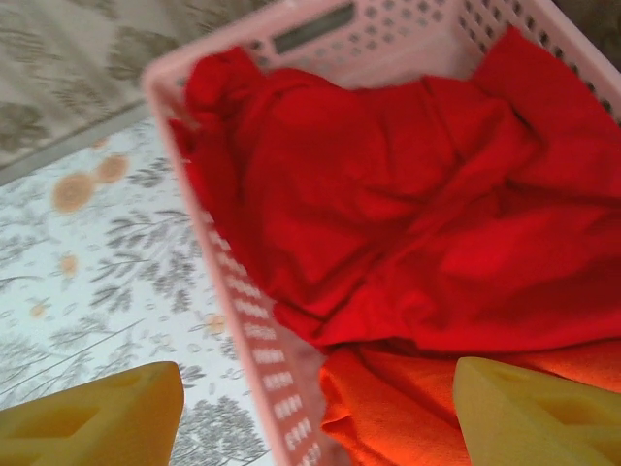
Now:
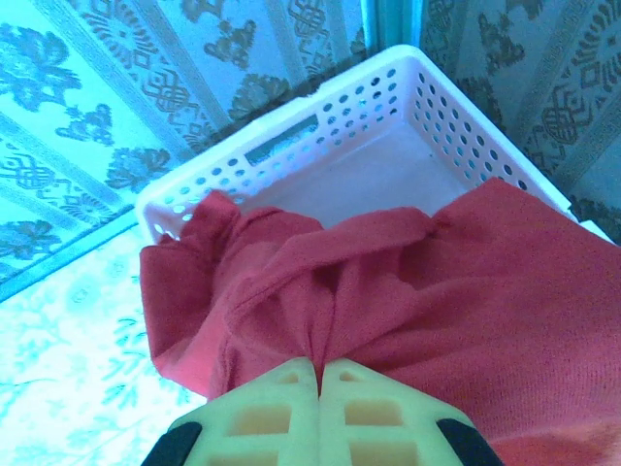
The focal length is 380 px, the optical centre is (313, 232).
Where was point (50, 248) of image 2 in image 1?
[39, 142]
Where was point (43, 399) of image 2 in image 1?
[25, 297]
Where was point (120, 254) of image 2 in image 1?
[117, 153]
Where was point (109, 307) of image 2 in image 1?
[102, 206]
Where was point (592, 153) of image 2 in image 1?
out of view
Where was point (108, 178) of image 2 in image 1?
[108, 63]
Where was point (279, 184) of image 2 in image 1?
hidden
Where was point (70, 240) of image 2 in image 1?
[61, 136]
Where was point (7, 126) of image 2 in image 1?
out of view
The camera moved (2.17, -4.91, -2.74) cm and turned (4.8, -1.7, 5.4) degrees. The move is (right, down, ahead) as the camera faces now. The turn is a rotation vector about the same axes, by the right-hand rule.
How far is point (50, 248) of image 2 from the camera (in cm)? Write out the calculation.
In image 1: (39, 142)
Lens distortion: small
Without the rotation = (39, 142) rotated by (-4.8, 1.7, -5.4) degrees = (54, 201)
Parallax in y = 201 - 248 = -47 px
Pixels from centre = 201 - 232 = -31 px
Depth = (focal length × move down - pixels from centre × move ahead) / parallax = (380 × (-4.91) - (-31) × (-2.74)) / (-47) = (-1865.8 - 84.94) / (-47) = -1950.74 / (-47) = 41.5 cm
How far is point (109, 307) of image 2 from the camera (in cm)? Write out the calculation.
In image 1: (102, 206)
Lens distortion: small
Without the rotation = (102, 206) rotated by (-4.8, 1.7, -5.4) degrees = (117, 257)
Parallax in y = 257 - 307 = -50 px
Pixels from centre = 257 - 232 = 25 px
Depth = (focal length × move down - pixels from centre × move ahead) / parallax = (380 × (-4.91) - 25 × (-2.74)) / (-50) = (-1865.8 - (-68.5)) / (-50) = -1797.3 / (-50) = 35.9 cm
